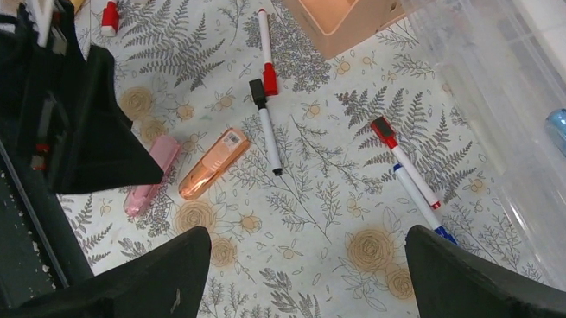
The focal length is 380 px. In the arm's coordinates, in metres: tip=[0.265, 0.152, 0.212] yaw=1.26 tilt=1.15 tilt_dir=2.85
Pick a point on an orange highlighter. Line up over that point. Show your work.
Orange highlighter: pixel (231, 145)
Where the gripper would land: (319, 269)
Offset right in the picture ≈ -0.086 m
Offset up in the picture ≈ 0.118 m
Picture right, in the arm's axes = (cos(yaw), sin(yaw)) = (cos(1.26), sin(1.26)) = (0.306, 0.952)
Picture up, in the arm's axes = (-sin(yaw), cos(yaw)) = (-0.952, 0.306)
Move = offset right × picture right + offset up × picture up = -0.086 × (0.306, 0.952) + 0.118 × (-0.952, 0.306) = (-0.139, -0.046) m
New position = tip + move = (0.265, 0.152) + (-0.139, -0.046) = (0.126, 0.106) m
Length of the move = √((-0.139)² + (-0.046)²) = 0.146 m
Already lined up (within 0.02 m)? 0.146 ≥ 0.02, so no
